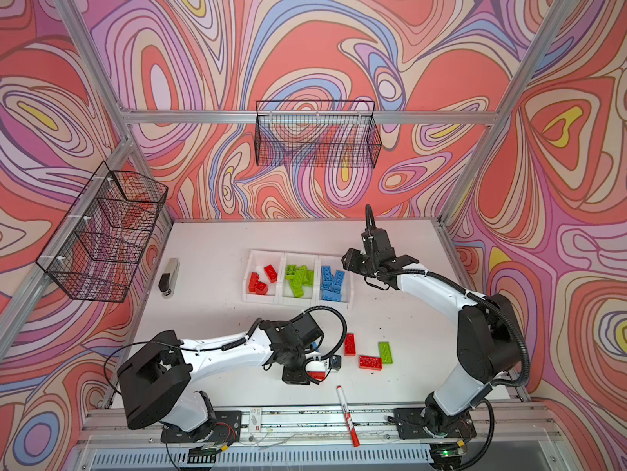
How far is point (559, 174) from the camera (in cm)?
73.2
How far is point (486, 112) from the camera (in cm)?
92.9
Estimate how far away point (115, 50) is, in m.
0.794
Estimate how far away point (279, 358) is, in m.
0.599
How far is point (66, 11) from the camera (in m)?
0.700
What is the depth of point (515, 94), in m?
0.861
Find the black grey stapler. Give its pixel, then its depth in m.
(167, 283), 0.990 m
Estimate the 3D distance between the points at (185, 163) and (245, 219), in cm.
33.6
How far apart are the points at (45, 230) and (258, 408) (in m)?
0.676
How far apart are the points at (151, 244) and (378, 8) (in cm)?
107.3
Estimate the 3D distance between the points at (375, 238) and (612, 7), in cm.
69.3
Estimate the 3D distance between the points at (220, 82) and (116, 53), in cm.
28.2
